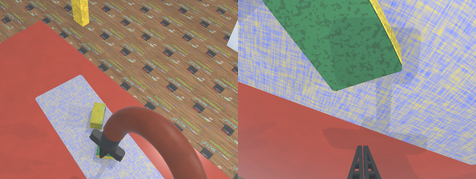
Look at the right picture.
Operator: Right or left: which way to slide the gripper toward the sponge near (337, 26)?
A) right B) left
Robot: B) left
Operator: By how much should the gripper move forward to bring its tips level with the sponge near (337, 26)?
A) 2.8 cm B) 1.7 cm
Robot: A) 2.8 cm
